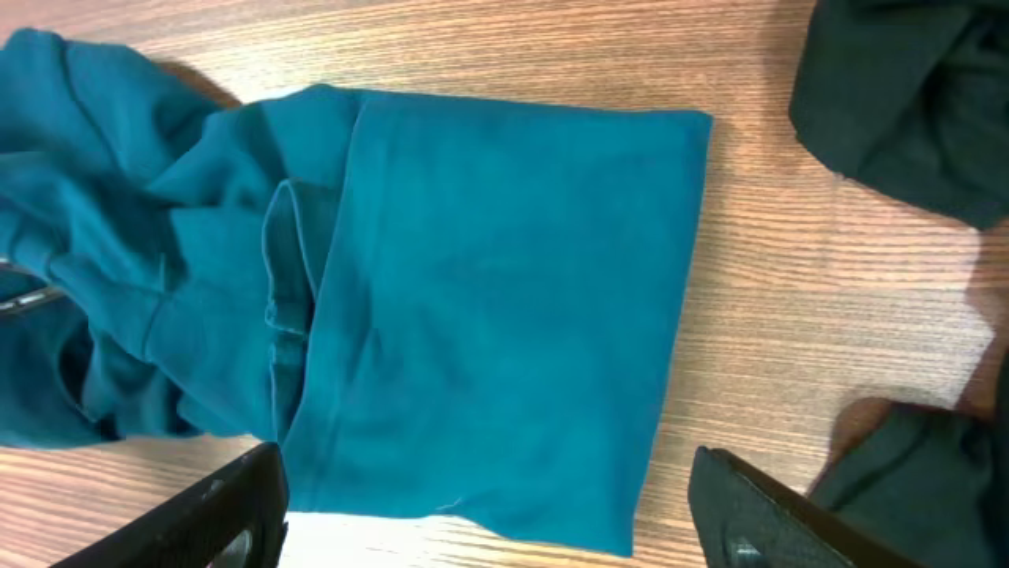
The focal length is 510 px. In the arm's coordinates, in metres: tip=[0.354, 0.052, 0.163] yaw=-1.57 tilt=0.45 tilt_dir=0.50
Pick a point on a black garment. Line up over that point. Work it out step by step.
Black garment: pixel (899, 112)
Where the gripper would land: (569, 349)
Gap right in the image ≈ 0.126 m
Gap up in the image ≈ 0.098 m
Image right, in the arm's axes = (cos(yaw), sin(yaw)) = (cos(-1.57), sin(-1.57)) = (0.001, -1.000)
Image up, in the arm's axes = (-sin(yaw), cos(yaw)) = (1.000, 0.001)
Move = gap right × image right + gap up × image up = 0.126 × (0.001, -1.000) + 0.098 × (1.000, 0.001) = (0.098, -0.126) m
New position = tip + move = (0.354, 0.052) + (0.098, -0.126) = (0.452, -0.074) m
Distance to move = √(0.098² + (-0.126)²) = 0.160 m
Lined up before moving (within 0.02 m)? 0.160 ≥ 0.02, so no
